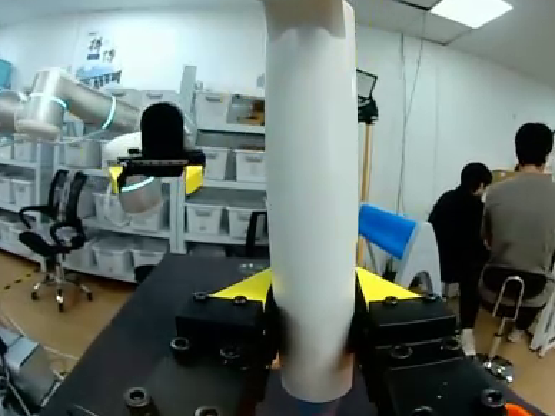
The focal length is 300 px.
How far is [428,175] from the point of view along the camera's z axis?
2871 mm

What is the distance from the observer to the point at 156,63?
2517mm

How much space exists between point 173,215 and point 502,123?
12.421 ft

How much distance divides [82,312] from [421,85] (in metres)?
3.716

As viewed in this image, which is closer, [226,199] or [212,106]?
[212,106]

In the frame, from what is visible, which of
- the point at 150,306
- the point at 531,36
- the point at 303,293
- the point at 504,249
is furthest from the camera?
the point at 531,36

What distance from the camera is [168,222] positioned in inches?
91.18

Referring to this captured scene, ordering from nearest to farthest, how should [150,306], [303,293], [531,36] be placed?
[303,293] < [150,306] < [531,36]

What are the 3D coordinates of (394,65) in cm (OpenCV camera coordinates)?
(118.0, -145.4, 267.6)

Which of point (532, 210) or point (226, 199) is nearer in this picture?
point (532, 210)

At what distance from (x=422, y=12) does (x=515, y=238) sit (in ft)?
7.366

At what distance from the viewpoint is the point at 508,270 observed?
103.2cm

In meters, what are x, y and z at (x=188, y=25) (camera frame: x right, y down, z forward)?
(-0.941, -1.735, 2.477)

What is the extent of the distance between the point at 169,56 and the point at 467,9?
281.9 centimetres

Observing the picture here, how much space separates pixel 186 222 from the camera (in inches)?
90.77

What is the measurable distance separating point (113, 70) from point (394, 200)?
3125 mm

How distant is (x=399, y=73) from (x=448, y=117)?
75.7cm

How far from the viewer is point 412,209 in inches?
113.94

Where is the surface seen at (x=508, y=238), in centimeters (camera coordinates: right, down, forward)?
(101.5, 17.8, 106.0)

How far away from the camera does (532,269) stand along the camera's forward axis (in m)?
0.979

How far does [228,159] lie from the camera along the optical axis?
2272 mm

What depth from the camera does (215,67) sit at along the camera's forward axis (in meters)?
2.566

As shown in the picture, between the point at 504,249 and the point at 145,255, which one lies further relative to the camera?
the point at 145,255
